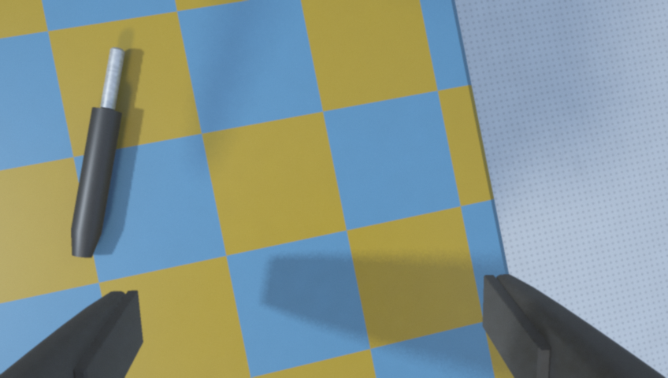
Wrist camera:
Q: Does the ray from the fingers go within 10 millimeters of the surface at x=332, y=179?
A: nope
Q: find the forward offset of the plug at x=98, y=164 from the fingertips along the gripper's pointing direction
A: Around 36 millimeters forward.
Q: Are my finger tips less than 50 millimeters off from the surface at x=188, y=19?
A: nope
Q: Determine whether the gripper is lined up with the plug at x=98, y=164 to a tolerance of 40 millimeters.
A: nope
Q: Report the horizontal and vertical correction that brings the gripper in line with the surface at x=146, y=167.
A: 48 millimeters left and 26 millimeters up in the end effector's frame.
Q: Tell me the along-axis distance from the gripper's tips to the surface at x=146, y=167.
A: 44 millimeters from the fingertips.
